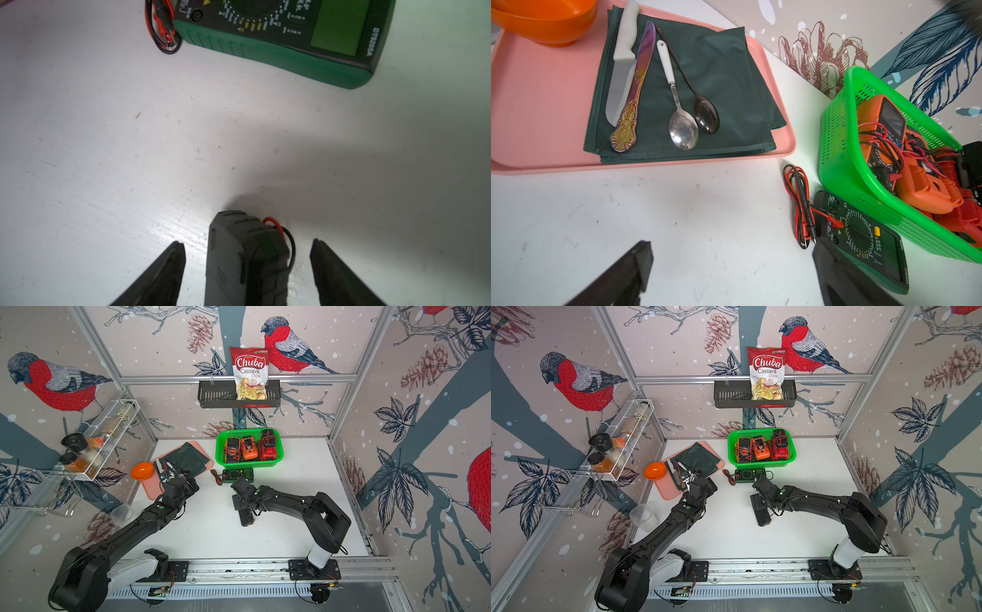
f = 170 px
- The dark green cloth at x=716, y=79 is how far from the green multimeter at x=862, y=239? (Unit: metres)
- It comes to 0.324 m.
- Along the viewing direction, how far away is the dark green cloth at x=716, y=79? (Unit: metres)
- I'd say 0.291 m.
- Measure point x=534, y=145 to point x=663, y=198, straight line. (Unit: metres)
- Around 0.134 m.
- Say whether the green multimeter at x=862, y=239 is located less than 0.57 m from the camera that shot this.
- yes
